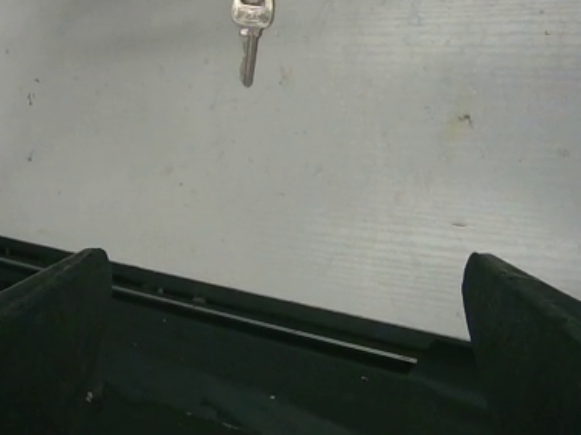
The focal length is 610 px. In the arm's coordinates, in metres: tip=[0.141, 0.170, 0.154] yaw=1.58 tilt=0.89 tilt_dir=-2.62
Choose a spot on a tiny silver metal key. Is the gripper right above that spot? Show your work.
Tiny silver metal key: at (250, 2)
Where the gripper would land: (464, 192)
Error right in the image ≈ -0.119 m
Error up in the image ≈ 0.097 m
Image right, in the arm's axes = (cos(yaw), sin(yaw)) = (cos(1.58), sin(1.58)) = (-0.009, 1.000)
Image up, in the arm's axes = (-sin(yaw), cos(yaw)) = (-1.000, -0.009)
Move = error right × image right + error up × image up = -0.119 × (-0.009, 1.000) + 0.097 × (-1.000, -0.009) = (-0.096, -0.120) m
Goal = tip + move = (0.141, 0.170) + (-0.096, -0.120) = (0.045, 0.050) m
Length of the move = √((-0.096)² + (-0.120)²) = 0.154 m
Lined up (within 0.02 m)? 0.154 ≥ 0.02, so no
